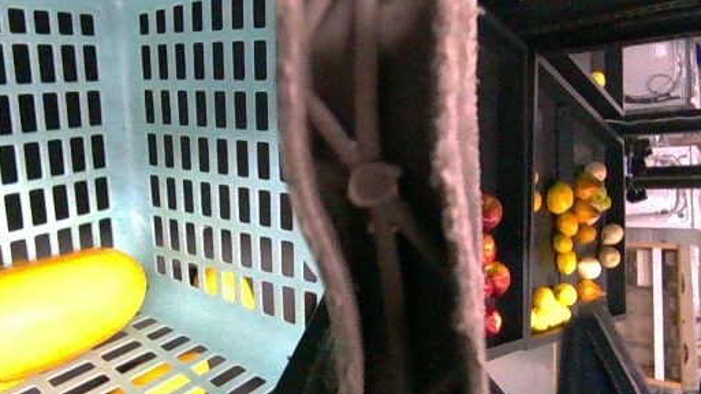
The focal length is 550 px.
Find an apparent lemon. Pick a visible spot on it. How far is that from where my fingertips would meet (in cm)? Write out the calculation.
Where the fingertips would meet: at (375, 280), depth ≈ 10.2 cm
Apparent lemon: at (33, 309), depth ≈ 27.3 cm
Ahead = object depth - fingertip depth = 27.3 - 10.2 = 17.1 cm
Right of the fingertips ≈ -15.5 cm
Down from the fingertips ≈ 4.7 cm
Total distance = √(ahead² + right² + down²) = √(17.1² + (-15.5)² + 4.7²) = 23.6 cm
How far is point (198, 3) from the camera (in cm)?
29.2
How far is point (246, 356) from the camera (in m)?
0.30
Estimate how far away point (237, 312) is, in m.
0.32
